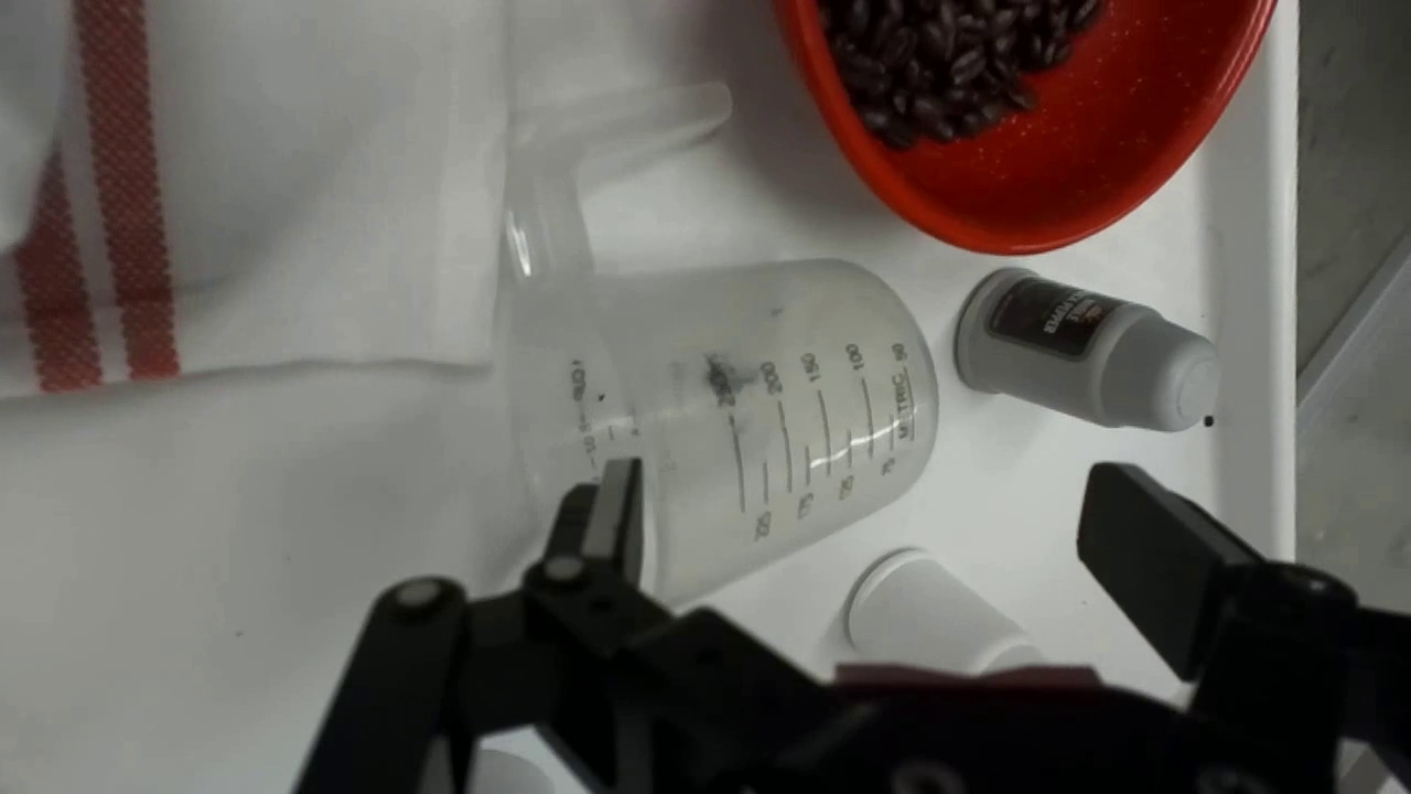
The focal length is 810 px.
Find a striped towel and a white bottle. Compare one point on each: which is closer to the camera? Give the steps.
Striped towel: pixel (275, 188), depth ~ 16.6 cm
White bottle: pixel (938, 618), depth ~ 27.9 cm
Comparison: 16.6 < 27.9
Closer: striped towel
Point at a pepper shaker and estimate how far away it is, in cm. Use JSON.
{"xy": [1085, 346], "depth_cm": 24.4}
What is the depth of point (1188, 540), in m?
0.13
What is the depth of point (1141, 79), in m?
0.24
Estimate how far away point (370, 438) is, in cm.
20.1
